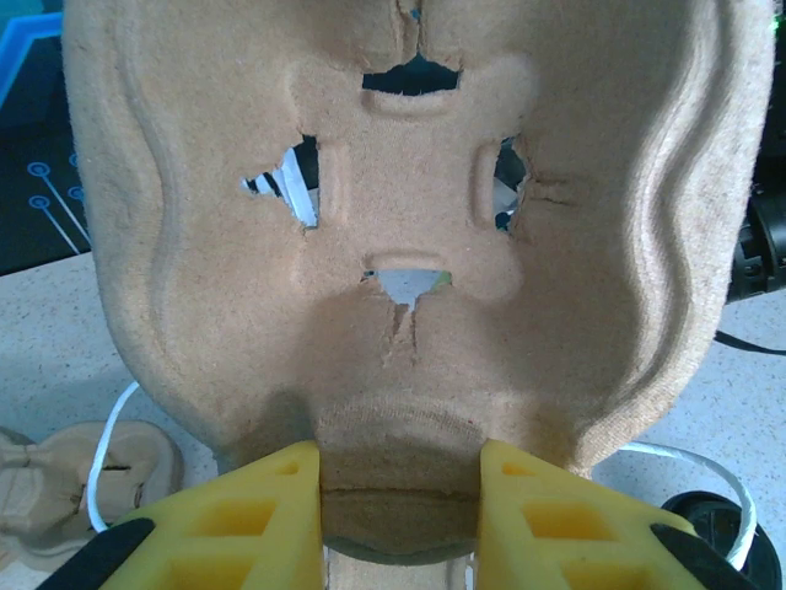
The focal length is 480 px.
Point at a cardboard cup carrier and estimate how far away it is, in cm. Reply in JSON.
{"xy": [405, 184], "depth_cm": 11.1}
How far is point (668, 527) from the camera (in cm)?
6.1
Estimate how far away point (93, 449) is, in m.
0.379
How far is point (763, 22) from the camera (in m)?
0.064
